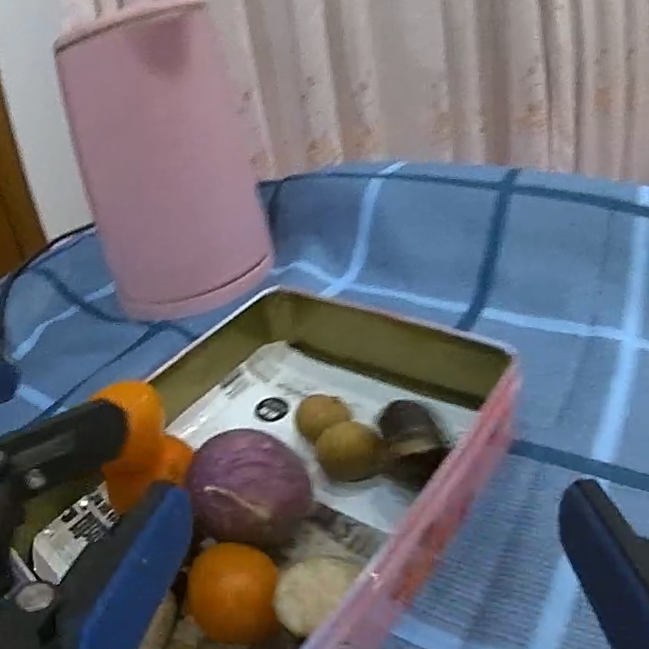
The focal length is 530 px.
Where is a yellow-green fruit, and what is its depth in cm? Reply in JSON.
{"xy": [350, 449], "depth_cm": 22.5}
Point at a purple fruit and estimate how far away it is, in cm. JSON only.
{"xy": [248, 488], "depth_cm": 18.2}
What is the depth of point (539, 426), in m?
0.253
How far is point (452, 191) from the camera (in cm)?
38.6
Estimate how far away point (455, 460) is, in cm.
18.5
